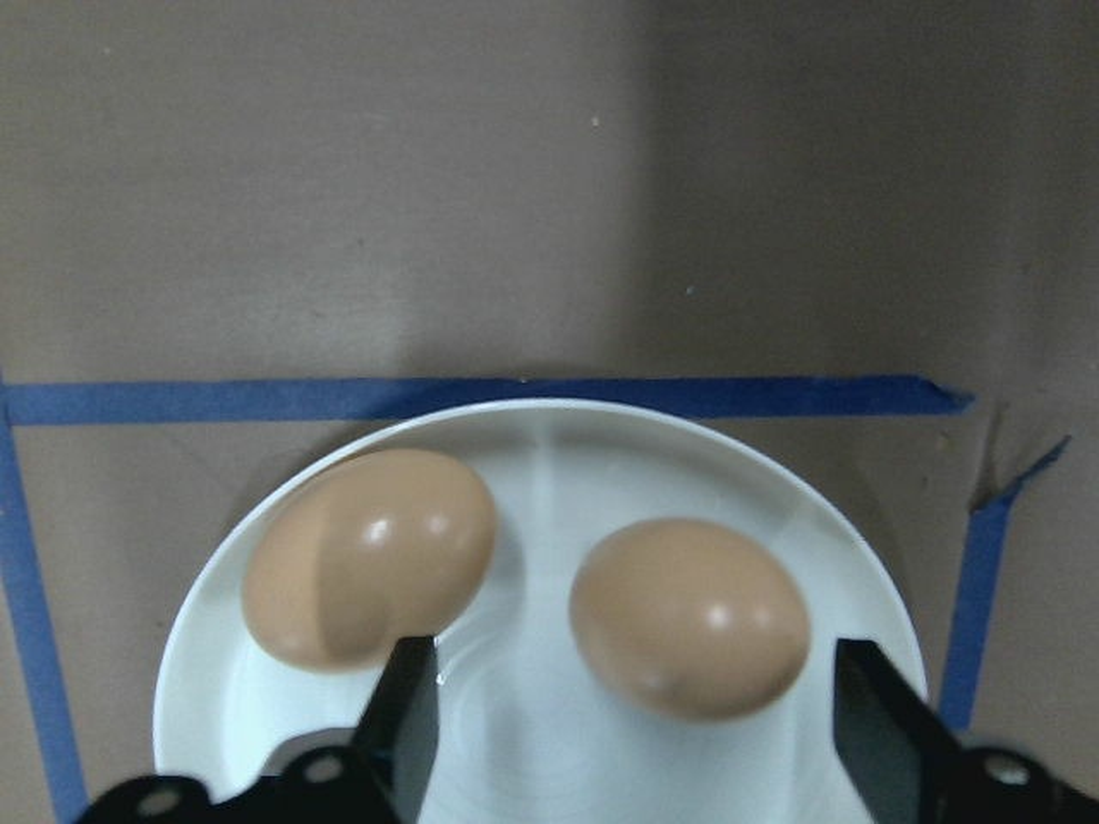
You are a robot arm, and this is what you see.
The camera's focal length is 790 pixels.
(1) How wide is the brown egg at column 689, row 617 from the gripper's point of view? No need to be exact.
Solution: roughly 2 inches
(2) Depth of the brown egg at column 689, row 617 from the viewer? No need to be exact.
Solution: roughly 6 inches
